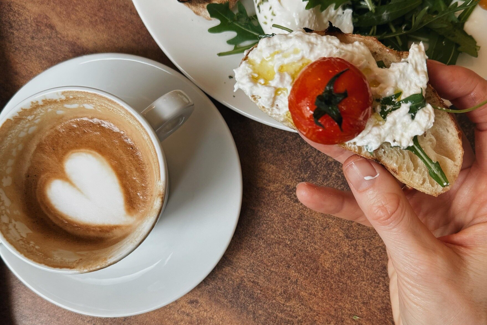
Given 10 centimeters, is pixel 200,178 nearer the camera than that? (Y/N)
N
Which is the more distant of the roasted red cherry tomato at pixel 331,101 and the slice of bread held in hand at pixel 397,156?
slice of bread held in hand
Say which is nearer to the lens: the creamy white cheese on bread at pixel 305,49 or the latte art heart at pixel 88,191.
creamy white cheese on bread
the depth at pixel 258,196 (cm)? Round it. Number only.
36
Find the real distance, not the image one, between the latte art heart at pixel 88,191 and the slice of bread held in hand at pixel 397,156. Measure in cm. Round it. Number only.
16
